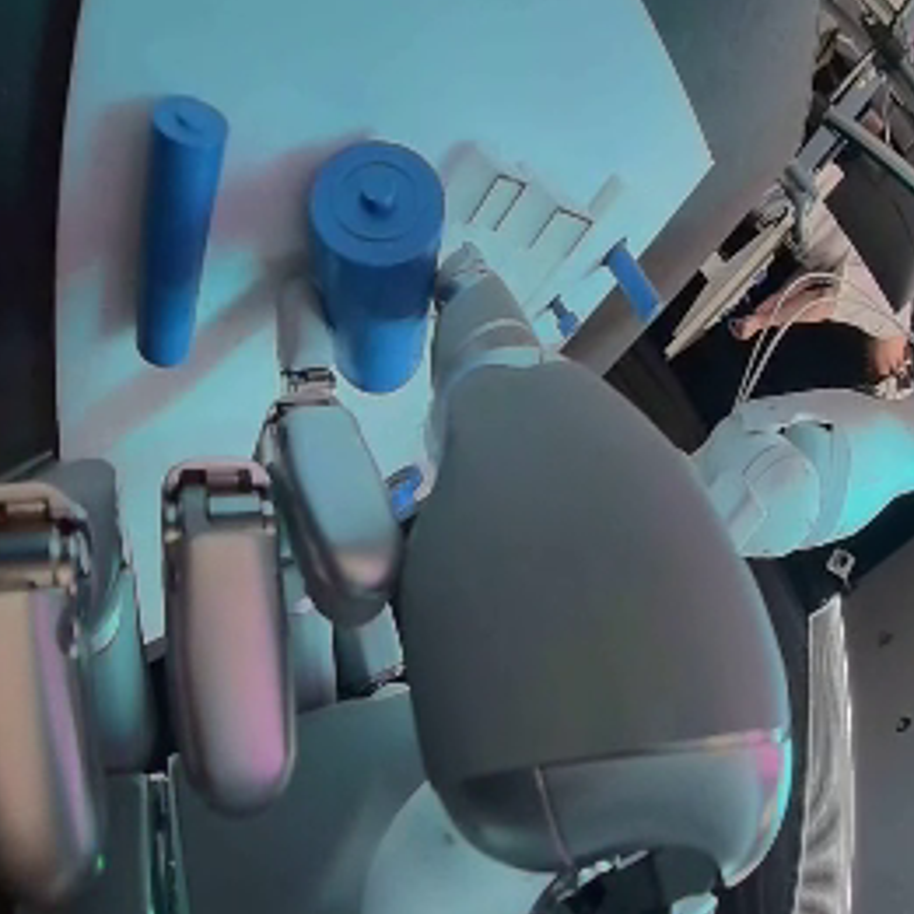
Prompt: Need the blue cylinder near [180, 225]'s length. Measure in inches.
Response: 2.0 in

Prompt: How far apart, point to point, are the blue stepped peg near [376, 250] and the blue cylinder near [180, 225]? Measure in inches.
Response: 1.7 in

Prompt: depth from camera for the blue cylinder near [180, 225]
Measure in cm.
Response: 8.4 cm

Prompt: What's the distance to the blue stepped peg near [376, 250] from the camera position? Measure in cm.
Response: 10.5 cm

